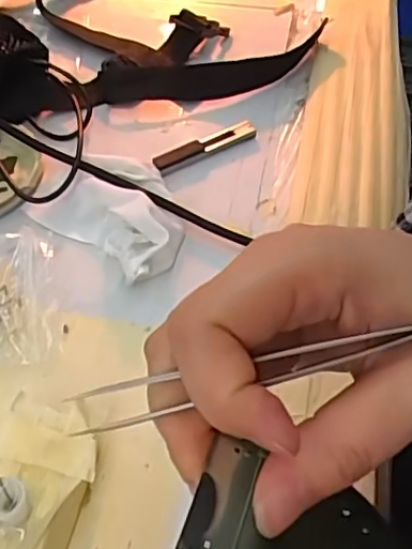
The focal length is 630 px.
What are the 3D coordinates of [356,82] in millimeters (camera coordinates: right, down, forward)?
(102, -129, 412)

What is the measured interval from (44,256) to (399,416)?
0.23m

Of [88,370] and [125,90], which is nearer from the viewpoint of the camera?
[88,370]

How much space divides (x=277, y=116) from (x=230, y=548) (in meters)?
0.32

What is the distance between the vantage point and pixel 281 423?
0.16 metres

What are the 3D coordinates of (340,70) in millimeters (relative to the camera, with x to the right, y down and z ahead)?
(91, -138, 413)

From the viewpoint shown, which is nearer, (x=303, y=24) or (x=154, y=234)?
(x=154, y=234)

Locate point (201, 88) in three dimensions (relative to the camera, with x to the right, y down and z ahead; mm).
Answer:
(-3, -124, 410)

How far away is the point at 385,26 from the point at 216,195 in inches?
7.94

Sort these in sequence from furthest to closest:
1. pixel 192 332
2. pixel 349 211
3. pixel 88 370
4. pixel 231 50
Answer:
pixel 231 50 → pixel 349 211 → pixel 88 370 → pixel 192 332

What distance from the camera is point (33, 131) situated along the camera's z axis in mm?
397

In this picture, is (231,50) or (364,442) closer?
(364,442)

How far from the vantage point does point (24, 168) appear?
38.4 cm

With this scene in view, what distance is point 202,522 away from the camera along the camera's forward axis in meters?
0.17

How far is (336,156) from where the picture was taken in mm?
384

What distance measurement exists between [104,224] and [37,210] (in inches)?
1.66

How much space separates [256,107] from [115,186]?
0.409ft

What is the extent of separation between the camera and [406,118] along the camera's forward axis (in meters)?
0.41

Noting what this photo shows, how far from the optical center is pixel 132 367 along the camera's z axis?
1.021ft

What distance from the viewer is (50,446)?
0.26 m

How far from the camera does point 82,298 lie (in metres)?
0.33

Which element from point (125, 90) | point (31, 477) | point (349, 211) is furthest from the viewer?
point (125, 90)

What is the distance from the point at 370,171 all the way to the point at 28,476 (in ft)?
0.84
